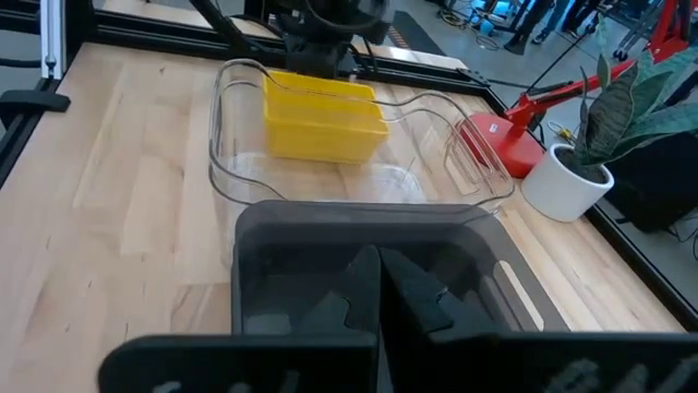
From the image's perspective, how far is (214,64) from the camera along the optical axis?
1.831ft

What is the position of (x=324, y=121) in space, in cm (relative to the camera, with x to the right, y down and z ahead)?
(-3.0, -9.9, 45.3)

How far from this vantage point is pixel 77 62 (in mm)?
473

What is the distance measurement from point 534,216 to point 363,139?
281 mm

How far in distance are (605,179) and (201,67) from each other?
617 mm

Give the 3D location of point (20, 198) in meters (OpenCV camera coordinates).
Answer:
(-0.295, -0.001, 0.316)

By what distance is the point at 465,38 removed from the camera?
4112mm

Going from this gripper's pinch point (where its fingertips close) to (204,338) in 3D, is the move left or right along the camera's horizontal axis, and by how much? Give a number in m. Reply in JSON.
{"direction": "left", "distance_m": 0.025}

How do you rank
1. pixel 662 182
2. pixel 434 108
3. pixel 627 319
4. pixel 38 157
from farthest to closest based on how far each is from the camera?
pixel 662 182
pixel 434 108
pixel 627 319
pixel 38 157

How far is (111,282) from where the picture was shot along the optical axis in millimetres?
286

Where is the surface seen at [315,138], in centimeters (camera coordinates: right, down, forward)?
(-3.9, -7.4, 42.9)

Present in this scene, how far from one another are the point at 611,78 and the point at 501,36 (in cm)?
481.2

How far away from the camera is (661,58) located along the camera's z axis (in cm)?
52.8

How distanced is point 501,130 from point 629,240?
0.253 meters

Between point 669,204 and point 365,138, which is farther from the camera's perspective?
point 669,204

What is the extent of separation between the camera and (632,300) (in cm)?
44.6

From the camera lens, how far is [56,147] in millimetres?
367

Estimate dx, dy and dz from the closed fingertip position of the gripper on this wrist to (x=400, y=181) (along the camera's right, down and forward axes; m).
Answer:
(0.061, -0.042, 0.373)

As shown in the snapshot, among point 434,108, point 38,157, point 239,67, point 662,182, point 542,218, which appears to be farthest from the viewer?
point 662,182

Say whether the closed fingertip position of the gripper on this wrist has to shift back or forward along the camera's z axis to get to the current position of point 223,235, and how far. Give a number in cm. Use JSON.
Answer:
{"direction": "forward", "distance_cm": 23.8}

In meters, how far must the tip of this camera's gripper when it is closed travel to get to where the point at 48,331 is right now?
0.276

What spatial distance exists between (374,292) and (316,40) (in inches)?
21.59

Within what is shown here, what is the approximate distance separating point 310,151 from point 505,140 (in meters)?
0.350

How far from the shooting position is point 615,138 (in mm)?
431

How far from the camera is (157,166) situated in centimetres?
38.6

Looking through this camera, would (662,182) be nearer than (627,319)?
No

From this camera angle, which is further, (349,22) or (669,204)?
(669,204)
